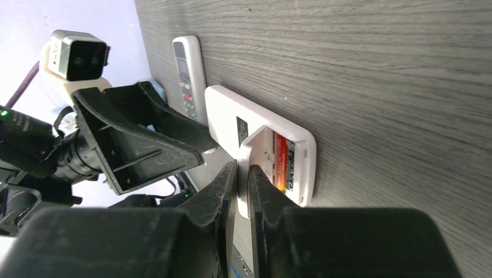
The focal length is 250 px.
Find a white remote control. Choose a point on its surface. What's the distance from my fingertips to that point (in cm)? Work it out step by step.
Where the fingertips would meet: at (242, 168), depth ~ 14.9 cm
White remote control: at (187, 51), depth ~ 25.4 cm
Ahead = object depth - fingertip depth = 25.4 - 14.9 = 10.5 cm
Right of the fingertips ~ -5.8 cm
Down from the fingertips ~ -10.7 cm
Distance = sqrt(ahead**2 + right**2 + down**2) = sqrt(10.5**2 + (-5.8)**2 + (-10.7)**2) = 16.1 cm
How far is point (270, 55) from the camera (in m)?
0.158
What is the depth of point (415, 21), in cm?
8.3
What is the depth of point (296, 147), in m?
0.136
